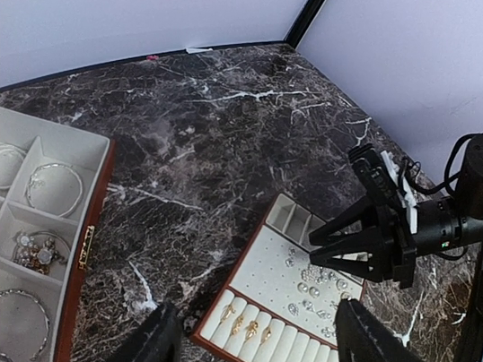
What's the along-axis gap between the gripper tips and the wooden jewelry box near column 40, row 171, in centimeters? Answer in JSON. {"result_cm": 18.3}
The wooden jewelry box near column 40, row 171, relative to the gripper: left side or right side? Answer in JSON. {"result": "left"}
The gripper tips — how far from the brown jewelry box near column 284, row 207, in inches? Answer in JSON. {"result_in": 11.1}
